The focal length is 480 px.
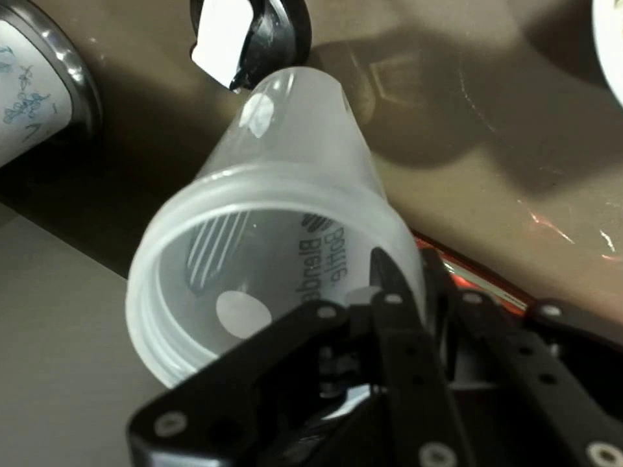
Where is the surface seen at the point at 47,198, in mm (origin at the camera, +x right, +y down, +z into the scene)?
(-319, -42, 583)

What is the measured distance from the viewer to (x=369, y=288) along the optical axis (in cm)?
14.5

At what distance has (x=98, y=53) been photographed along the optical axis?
484 millimetres

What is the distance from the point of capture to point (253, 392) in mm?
93

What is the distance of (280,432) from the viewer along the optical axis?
10.4cm

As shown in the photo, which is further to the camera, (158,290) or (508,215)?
(508,215)

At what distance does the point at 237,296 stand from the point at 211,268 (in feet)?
0.055

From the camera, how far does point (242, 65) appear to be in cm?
34.6

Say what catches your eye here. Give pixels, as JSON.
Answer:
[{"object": "cup", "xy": [268, 240]}]

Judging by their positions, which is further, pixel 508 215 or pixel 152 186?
pixel 152 186

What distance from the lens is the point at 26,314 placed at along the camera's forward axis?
491mm

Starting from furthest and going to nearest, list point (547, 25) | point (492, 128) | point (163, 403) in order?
point (492, 128), point (547, 25), point (163, 403)

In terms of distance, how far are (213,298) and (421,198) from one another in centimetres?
24.4

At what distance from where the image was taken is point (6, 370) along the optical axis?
0.454 m

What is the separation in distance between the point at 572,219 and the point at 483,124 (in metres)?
0.096

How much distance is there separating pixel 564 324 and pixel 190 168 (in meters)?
0.471

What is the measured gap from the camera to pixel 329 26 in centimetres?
33.7

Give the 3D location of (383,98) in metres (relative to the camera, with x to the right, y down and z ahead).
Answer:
(0.053, -0.101, 0.353)
